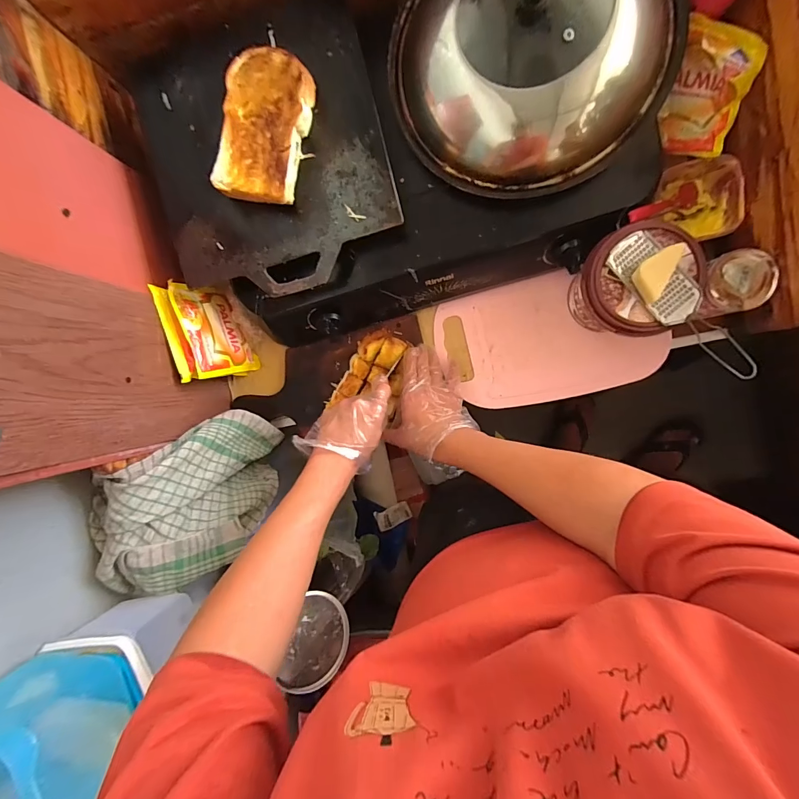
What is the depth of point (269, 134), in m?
0.437
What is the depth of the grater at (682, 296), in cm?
44.3
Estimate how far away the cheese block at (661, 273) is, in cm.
43.0
